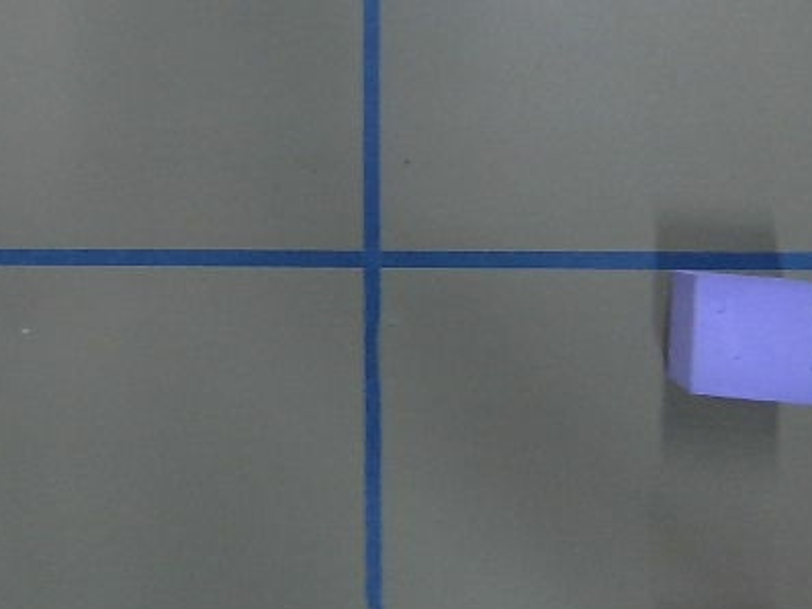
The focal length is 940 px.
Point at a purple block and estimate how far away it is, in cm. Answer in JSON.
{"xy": [743, 334], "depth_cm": 43.6}
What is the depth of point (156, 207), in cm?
52.1
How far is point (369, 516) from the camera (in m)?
0.50
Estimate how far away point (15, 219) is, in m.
0.53
